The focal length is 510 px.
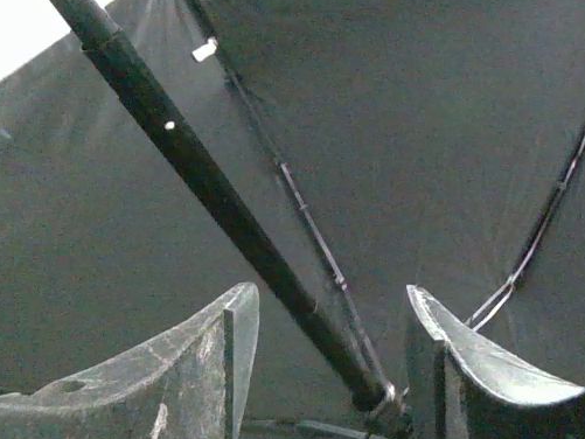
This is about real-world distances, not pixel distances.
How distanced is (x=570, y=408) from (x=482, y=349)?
5.4cm

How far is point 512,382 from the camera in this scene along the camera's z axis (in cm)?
7.1

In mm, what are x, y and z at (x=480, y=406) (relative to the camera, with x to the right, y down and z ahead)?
(24, 24, 60)

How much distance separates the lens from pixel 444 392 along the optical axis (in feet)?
0.27

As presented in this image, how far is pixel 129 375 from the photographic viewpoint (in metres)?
0.08

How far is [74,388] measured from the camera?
0.08 m

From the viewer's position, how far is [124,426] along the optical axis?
63 millimetres

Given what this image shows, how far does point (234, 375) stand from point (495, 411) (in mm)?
75

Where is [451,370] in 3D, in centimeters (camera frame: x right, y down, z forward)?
(2.6, 2.5, 8.0)

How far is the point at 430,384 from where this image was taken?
0.09 meters

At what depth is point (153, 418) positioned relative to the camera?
7.2 cm

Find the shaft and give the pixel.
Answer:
(197, 178)

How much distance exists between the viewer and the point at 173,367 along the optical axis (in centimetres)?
8.6

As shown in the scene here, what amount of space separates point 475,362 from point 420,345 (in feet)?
0.09
